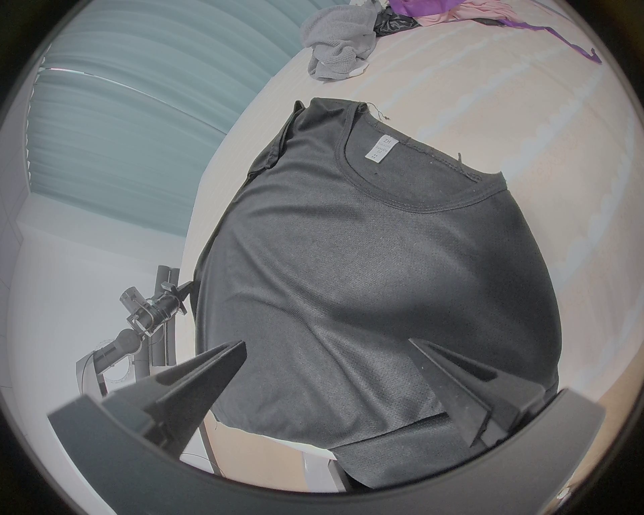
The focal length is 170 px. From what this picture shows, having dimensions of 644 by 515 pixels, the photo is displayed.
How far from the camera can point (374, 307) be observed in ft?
0.403

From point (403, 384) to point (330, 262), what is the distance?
113mm

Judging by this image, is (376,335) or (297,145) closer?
(376,335)

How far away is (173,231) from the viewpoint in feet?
6.339

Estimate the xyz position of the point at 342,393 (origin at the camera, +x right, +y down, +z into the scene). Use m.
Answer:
(0.017, 0.110, 0.118)

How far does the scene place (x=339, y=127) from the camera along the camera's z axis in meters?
0.189

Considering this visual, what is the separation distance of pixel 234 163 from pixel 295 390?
2.017ft

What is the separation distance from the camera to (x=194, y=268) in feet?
1.770

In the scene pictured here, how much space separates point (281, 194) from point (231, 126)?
58.41 inches

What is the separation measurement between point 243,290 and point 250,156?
354mm

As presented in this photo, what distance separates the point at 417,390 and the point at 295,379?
4.57 inches

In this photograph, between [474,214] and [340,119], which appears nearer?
[474,214]

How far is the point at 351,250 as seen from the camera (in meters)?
0.147

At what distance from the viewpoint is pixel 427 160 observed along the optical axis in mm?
118

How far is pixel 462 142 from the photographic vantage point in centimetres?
10.3

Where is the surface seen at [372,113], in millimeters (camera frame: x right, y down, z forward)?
(61, -173, 167)

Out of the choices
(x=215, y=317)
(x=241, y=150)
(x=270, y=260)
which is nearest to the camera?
(x=270, y=260)

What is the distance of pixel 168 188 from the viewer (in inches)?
55.14

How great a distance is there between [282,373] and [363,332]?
0.110 metres

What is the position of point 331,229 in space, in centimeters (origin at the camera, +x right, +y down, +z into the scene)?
(1.0, -2.7, 16.6)

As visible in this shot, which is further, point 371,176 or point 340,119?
point 340,119

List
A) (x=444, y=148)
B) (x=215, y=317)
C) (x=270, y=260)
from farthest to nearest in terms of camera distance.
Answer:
1. (x=215, y=317)
2. (x=270, y=260)
3. (x=444, y=148)

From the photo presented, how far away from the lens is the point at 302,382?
0.482 feet
